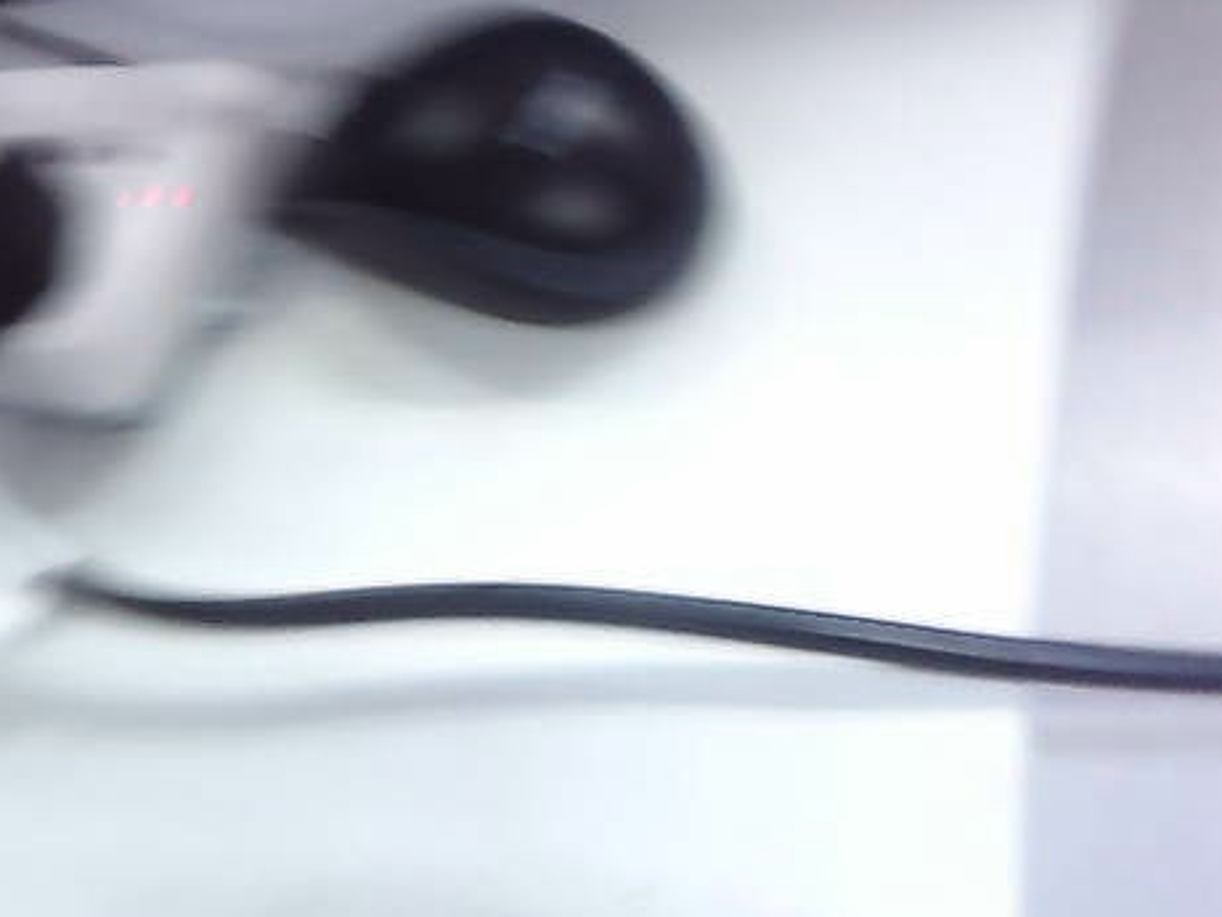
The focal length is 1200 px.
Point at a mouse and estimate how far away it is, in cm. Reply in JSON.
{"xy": [515, 173], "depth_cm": 23.2}
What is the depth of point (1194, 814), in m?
0.218
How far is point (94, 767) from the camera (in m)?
0.230
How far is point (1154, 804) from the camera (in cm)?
22.1
